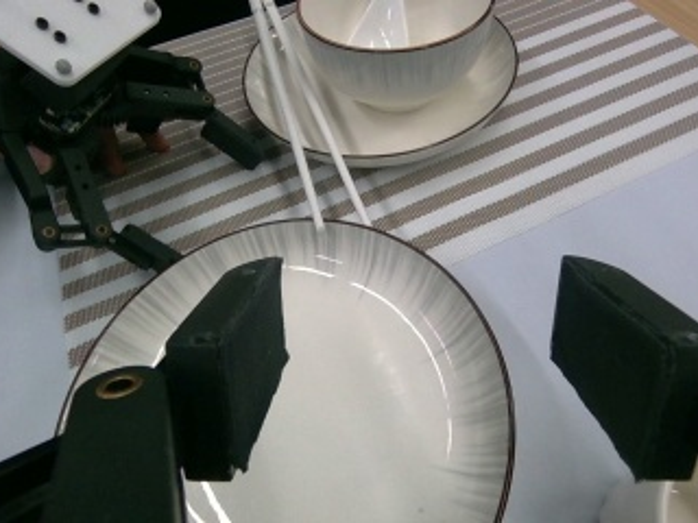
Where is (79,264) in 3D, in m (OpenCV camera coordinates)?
(-0.161, 0.002, 0.294)

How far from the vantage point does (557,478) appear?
19.4 cm

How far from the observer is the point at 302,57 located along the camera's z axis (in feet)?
1.147

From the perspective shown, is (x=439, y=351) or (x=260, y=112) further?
(x=260, y=112)

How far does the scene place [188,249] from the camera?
0.943 ft

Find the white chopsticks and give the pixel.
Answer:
(295, 129)

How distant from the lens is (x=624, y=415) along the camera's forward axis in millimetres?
75

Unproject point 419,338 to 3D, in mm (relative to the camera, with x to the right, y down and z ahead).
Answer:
(33, 35, 215)

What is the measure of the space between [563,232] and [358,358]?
135mm

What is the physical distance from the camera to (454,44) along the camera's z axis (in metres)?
0.246

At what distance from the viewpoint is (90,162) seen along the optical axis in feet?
1.066

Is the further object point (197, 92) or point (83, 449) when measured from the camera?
point (197, 92)

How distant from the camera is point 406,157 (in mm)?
265

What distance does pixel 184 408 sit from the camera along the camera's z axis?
2.84 inches

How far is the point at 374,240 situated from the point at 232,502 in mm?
127

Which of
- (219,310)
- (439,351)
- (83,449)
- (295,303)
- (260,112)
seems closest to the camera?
(83,449)

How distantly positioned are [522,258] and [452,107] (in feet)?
0.381

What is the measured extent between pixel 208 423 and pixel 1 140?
22.8 cm
